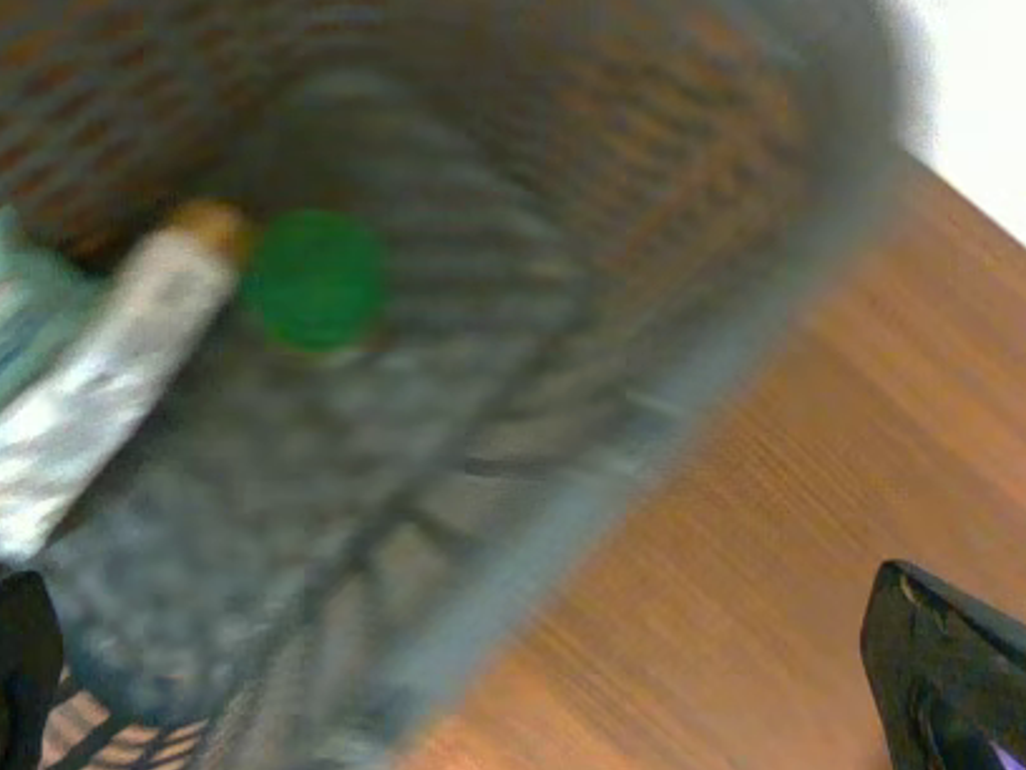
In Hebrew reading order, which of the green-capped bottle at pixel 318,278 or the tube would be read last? The tube.
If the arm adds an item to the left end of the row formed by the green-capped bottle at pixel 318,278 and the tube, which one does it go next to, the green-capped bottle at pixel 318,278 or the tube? The tube.
